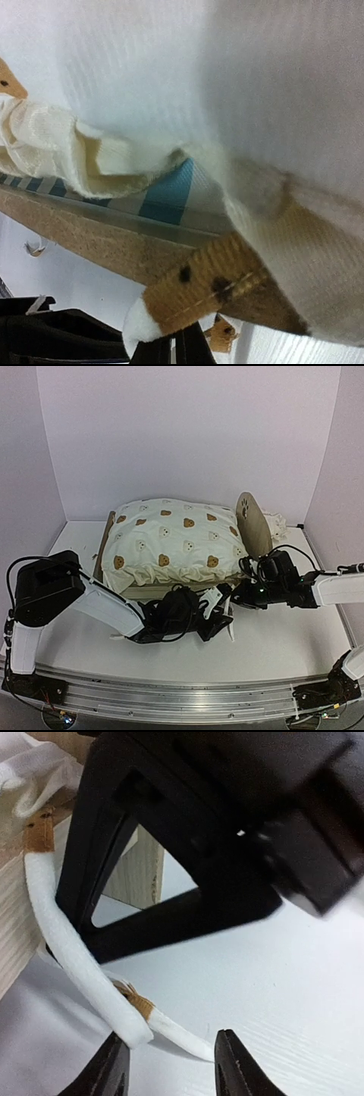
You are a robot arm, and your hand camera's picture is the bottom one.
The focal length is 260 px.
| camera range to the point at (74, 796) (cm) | 11.2 |
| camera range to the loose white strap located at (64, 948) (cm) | 8.3 |
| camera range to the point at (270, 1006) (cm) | 18.3 |
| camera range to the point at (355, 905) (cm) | 27.5 |
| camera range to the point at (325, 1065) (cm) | 15.2 |
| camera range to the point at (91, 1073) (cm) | 6.2 |
